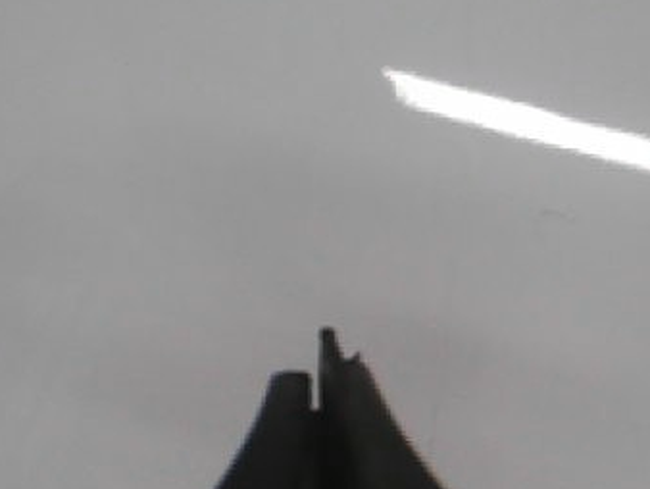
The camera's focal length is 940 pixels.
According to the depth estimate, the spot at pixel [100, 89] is 0.357 meters from the camera.
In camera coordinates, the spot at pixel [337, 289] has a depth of 0.352 meters.
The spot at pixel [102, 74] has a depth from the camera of 0.356 meters.
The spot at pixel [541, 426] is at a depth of 0.347 meters.
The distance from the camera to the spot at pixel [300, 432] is 0.097 meters.
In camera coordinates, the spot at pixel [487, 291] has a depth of 0.345 meters.
